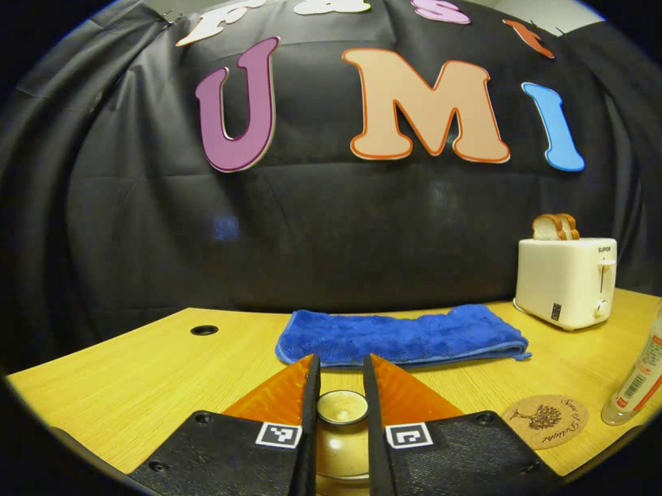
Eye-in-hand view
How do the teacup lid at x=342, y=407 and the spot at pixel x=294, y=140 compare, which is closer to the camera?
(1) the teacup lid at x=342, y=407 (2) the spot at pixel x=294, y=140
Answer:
(1) the teacup lid at x=342, y=407
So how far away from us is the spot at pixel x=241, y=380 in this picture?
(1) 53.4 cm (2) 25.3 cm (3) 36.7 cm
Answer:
(2) 25.3 cm
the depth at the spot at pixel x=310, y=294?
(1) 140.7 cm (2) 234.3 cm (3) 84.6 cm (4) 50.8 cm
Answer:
(4) 50.8 cm
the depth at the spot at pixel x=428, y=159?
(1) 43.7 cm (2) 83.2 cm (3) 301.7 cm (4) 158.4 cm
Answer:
(1) 43.7 cm
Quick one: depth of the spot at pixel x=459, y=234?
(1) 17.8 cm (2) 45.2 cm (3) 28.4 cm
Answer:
(2) 45.2 cm
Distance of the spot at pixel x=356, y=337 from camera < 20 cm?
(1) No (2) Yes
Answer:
(1) No
